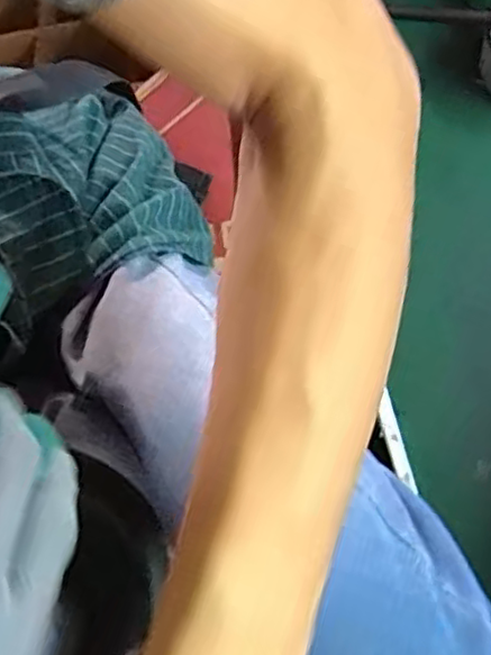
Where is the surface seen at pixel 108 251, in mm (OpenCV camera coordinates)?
(-77, -46, 409)

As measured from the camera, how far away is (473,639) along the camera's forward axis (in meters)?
0.292

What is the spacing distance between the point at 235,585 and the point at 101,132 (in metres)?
0.330

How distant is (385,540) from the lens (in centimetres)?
31.4

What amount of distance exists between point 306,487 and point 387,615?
105 mm

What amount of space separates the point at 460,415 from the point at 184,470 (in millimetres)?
197

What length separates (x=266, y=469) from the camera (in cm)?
21.4

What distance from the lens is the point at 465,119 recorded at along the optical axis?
47.0 cm

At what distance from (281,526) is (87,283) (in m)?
0.226

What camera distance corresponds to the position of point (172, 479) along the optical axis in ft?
1.119

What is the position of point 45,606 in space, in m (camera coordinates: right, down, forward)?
(-0.048, 0.068, 0.197)

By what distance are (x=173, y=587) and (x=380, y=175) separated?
0.453 feet

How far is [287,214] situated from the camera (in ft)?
0.693

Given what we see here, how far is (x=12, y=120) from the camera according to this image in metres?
0.407

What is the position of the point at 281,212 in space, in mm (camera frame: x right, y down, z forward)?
(11, -36, 212)

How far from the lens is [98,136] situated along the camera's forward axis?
45.4 cm

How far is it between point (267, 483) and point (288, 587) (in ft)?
0.105

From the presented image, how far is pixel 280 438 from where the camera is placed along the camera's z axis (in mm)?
213
